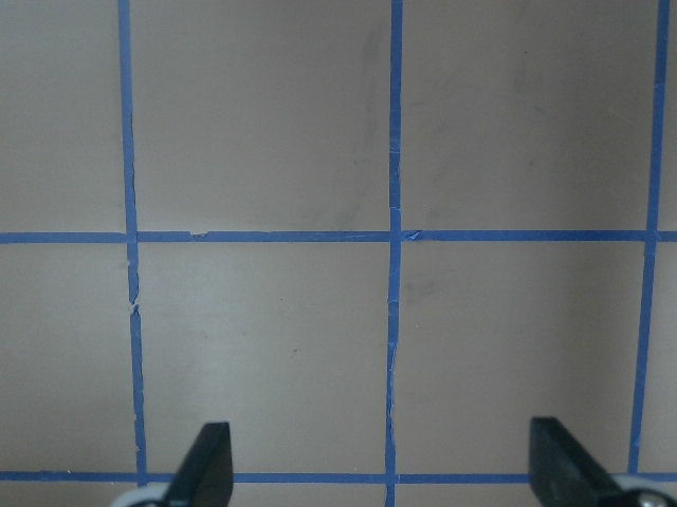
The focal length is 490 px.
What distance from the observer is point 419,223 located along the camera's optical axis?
450 mm

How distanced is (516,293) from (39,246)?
44.5 cm

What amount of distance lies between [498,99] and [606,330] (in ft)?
0.777

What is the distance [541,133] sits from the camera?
1.445ft

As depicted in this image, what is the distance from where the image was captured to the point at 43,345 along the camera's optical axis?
0.463 metres

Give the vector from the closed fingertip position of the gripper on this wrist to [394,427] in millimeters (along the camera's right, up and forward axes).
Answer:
(40, -107, 310)

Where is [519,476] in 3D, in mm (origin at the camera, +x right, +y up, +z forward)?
(175, -215, 475)

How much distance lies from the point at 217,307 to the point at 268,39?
24.7cm

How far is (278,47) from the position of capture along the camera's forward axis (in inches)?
17.09

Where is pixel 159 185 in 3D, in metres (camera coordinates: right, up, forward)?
(-0.165, 0.064, 0.447)

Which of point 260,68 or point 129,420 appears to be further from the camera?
point 129,420

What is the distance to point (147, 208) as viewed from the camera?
17.70 inches

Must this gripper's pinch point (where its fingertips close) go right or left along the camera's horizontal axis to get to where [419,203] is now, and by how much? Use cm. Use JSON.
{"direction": "right", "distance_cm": 6.0}

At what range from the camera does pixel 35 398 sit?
18.43 inches

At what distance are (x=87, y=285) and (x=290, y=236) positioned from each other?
196 millimetres

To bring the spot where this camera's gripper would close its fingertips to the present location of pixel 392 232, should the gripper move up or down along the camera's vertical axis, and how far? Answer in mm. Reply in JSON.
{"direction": "up", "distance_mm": 78}

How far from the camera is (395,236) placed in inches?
17.77

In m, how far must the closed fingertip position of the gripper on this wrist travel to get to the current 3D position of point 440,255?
0.309

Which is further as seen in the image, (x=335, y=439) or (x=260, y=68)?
(x=335, y=439)

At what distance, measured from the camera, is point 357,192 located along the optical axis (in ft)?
1.467

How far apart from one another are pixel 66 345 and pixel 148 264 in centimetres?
11.2

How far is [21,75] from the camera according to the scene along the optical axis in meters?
0.438

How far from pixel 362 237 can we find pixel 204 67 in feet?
0.680

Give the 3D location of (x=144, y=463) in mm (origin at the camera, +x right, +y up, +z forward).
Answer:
(-189, -202, 475)
